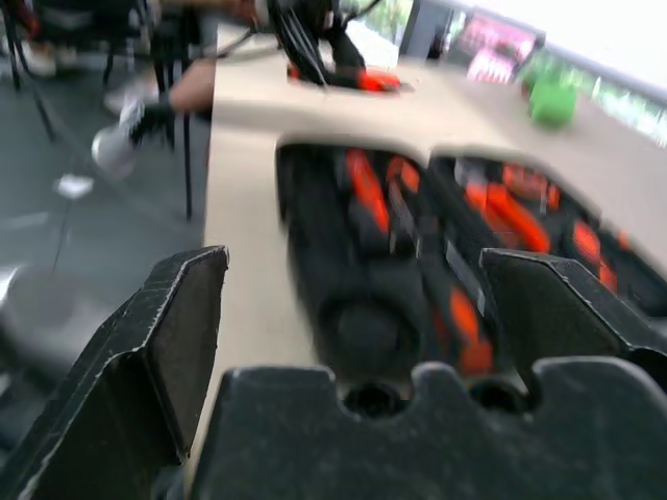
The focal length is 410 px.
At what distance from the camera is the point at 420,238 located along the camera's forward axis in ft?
0.993

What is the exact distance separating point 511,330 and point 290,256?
0.186 meters

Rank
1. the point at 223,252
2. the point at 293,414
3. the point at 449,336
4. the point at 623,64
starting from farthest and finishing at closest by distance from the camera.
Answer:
the point at 623,64 → the point at 449,336 → the point at 223,252 → the point at 293,414

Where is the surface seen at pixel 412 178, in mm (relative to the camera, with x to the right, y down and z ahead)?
(72, -62, 359)

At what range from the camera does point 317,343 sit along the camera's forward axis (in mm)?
226

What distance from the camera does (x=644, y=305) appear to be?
29.6 centimetres

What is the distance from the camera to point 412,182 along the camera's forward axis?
354mm

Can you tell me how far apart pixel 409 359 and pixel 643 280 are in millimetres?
221

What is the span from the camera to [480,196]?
357 millimetres

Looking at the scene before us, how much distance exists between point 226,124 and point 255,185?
114 millimetres

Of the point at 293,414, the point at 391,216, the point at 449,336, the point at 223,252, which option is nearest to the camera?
the point at 293,414

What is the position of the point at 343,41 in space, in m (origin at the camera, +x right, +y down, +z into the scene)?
(0.012, -0.190, 0.372)

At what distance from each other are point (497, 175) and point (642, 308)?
16.4cm

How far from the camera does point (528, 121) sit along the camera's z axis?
25.03 inches

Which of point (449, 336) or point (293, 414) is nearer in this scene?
point (293, 414)

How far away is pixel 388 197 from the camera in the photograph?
1.099 ft

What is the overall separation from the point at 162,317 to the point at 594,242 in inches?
14.44

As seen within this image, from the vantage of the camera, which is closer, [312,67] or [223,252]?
[223,252]

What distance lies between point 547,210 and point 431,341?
21.0cm

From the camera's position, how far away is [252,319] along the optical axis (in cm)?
24.2

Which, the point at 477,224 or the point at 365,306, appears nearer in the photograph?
the point at 365,306

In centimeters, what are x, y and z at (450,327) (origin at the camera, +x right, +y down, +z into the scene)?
(7.1, 4.5, 24.2)

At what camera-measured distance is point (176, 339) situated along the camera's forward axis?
0.066 metres
